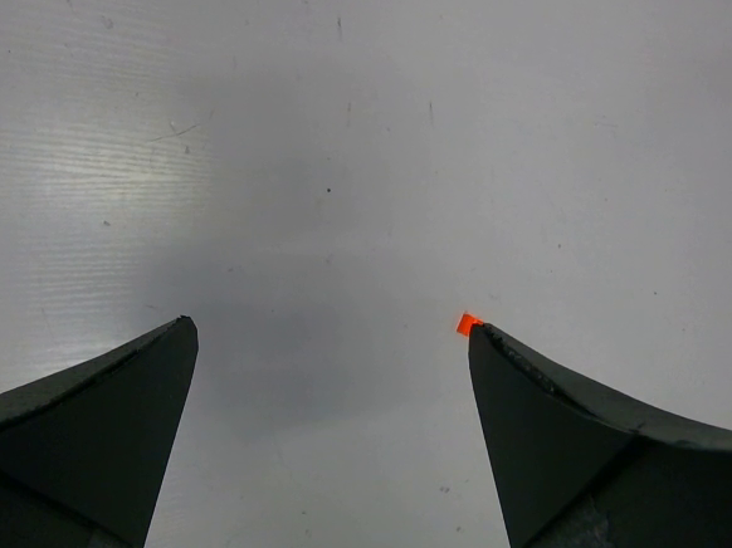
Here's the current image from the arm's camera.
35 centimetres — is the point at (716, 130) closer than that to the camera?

No

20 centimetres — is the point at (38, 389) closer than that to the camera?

Yes

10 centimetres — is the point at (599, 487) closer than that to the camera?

Yes

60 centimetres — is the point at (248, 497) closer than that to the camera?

Yes

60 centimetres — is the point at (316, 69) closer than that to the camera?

Yes

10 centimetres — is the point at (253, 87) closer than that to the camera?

No

